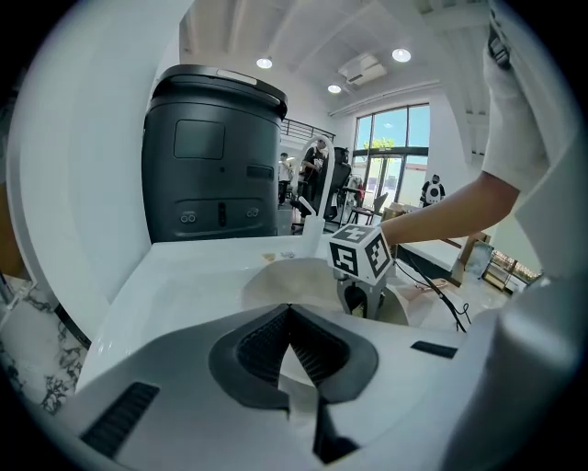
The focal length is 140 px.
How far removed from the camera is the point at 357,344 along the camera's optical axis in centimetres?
4.7

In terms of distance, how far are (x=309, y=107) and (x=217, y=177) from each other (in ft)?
22.466

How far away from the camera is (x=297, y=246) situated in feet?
1.398

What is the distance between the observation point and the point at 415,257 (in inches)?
22.46

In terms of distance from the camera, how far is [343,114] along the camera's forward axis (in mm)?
4912

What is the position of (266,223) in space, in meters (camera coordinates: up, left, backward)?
(0.052, 0.102, -0.585)

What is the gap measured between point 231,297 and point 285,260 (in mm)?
152

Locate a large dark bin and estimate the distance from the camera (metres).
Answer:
(216, 166), 0.384 metres

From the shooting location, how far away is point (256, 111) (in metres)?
0.385

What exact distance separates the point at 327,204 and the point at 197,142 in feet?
4.493

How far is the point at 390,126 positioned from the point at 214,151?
6.185 meters

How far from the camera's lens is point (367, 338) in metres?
0.050

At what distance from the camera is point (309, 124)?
16.497ft

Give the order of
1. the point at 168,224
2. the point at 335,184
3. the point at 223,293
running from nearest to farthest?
the point at 223,293, the point at 168,224, the point at 335,184

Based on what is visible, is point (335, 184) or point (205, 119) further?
point (335, 184)

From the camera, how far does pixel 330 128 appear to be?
550.6cm

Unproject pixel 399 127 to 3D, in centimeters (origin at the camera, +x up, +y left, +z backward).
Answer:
(369.2, -370.9, -327.2)

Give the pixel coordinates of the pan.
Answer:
[285, 281]

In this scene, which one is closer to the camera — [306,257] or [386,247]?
[386,247]
